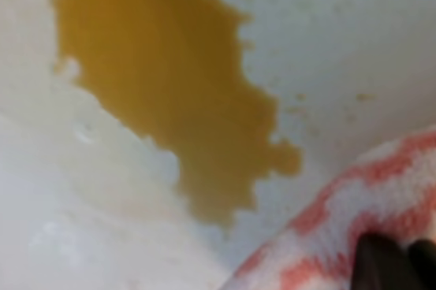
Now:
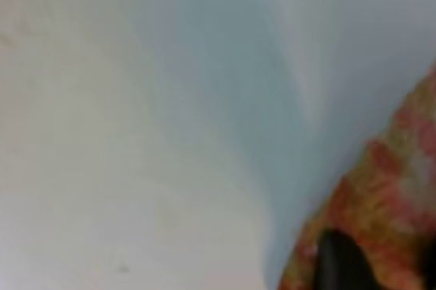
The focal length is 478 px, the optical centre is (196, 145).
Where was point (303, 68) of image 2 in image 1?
out of view
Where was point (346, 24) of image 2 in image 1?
out of view
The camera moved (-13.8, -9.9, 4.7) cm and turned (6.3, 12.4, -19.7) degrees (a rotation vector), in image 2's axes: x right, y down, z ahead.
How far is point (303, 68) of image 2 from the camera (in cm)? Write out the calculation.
In image 1: out of view, so can't triangulate
Depth by eye ≈ 12.9 cm
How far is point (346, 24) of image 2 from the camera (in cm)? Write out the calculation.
In image 1: out of view, so can't triangulate
Depth by eye ≈ 12.6 cm
